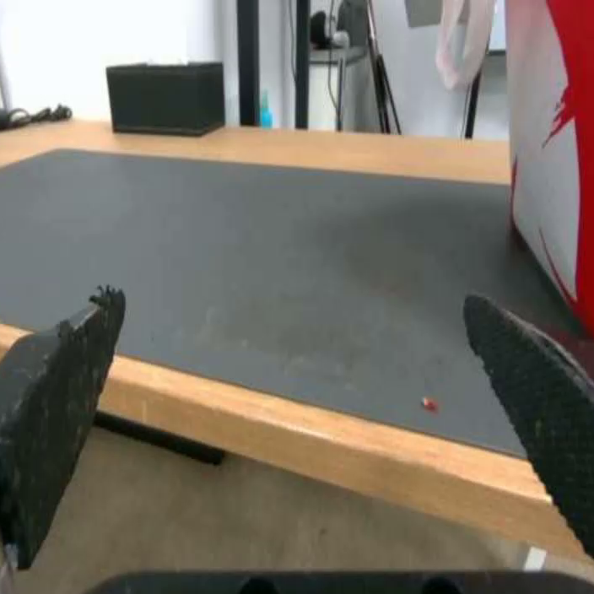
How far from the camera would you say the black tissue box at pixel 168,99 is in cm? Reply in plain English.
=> In camera coordinates, the black tissue box at pixel 168,99 has a depth of 79cm.
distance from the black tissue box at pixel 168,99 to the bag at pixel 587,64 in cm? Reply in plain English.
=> The real-world distance between the black tissue box at pixel 168,99 and the bag at pixel 587,64 is approximately 70cm.
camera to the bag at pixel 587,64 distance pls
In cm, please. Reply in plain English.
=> From where the picture was taken, the bag at pixel 587,64 is about 22cm away.
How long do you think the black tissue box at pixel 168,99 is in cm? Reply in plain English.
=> The true length of the black tissue box at pixel 168,99, not its pixel size, is 23cm.
